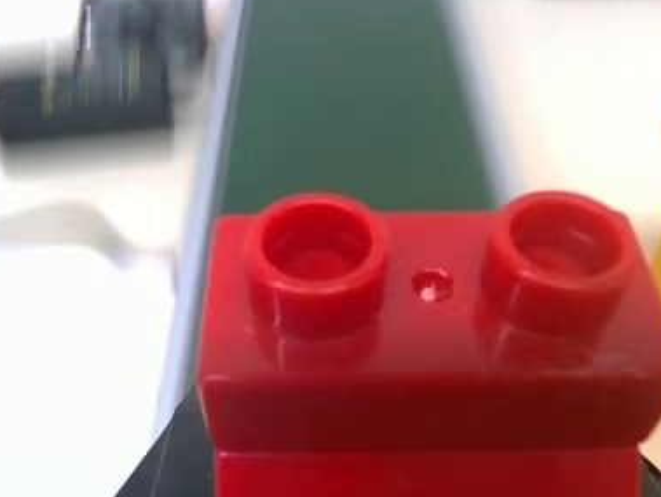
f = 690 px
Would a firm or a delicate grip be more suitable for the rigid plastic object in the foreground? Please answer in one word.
Firm
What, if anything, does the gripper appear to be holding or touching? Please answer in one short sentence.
The gripper appears to be holding a red toy brick with round studs.
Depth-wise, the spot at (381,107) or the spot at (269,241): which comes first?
The spot at (269,241)
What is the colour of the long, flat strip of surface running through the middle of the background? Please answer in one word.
Green
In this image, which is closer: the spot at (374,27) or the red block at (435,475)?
The red block at (435,475)
